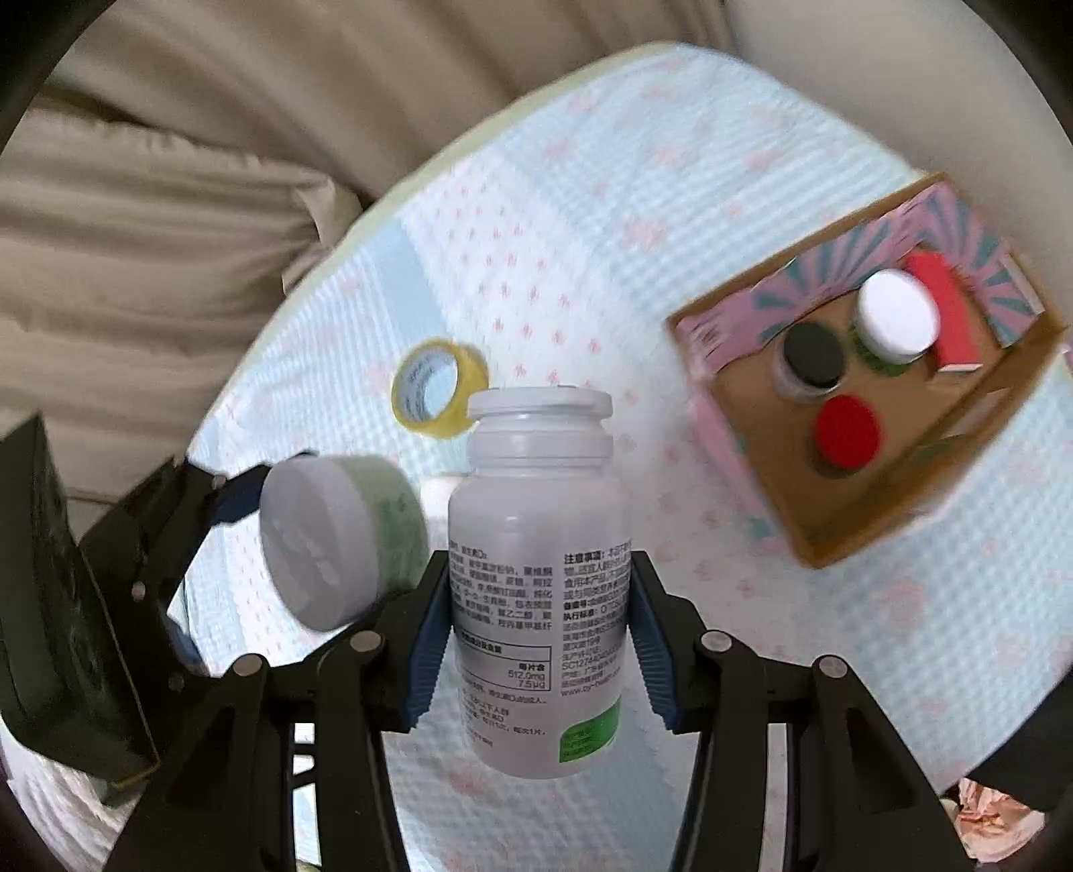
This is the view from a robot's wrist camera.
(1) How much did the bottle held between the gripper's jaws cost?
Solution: I can't tell what the bottle cost, because the photo doesn't show its price.
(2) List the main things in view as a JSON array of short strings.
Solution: ["white bottle with printed label", "black gripper", "yellow tape roll", "open cardboard box", "round white lid", "round black lid", "round red lid", "red packet", "patterned cloth", "beige curtain"]
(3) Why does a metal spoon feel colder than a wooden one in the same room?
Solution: Metal conducts heat away from your hand faster than wood does.
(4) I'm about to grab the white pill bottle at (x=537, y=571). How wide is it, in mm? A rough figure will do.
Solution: 46 mm
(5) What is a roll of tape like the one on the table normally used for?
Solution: It is normally used for sticking things together or sealing packages.
